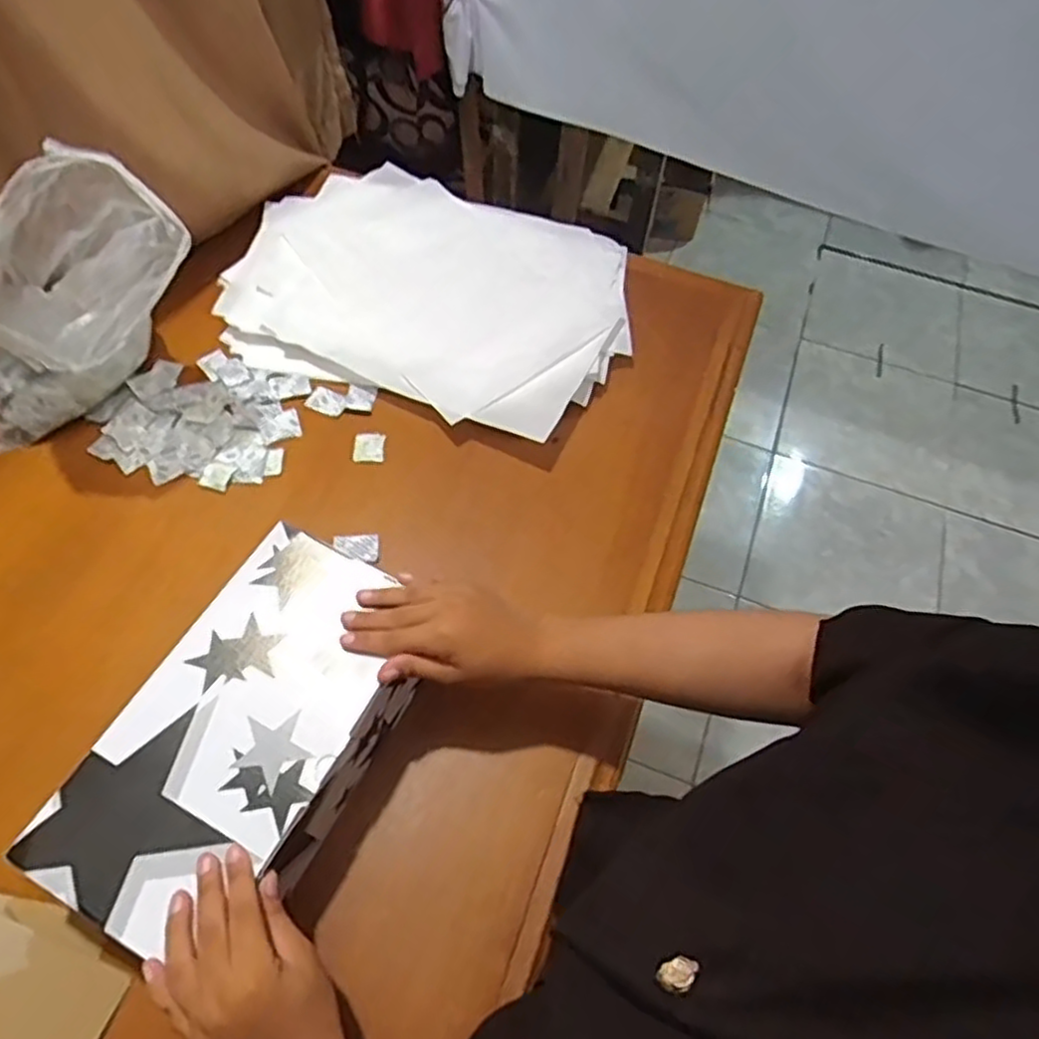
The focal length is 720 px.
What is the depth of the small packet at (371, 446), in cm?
74.1
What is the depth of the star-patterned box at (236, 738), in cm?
52.8
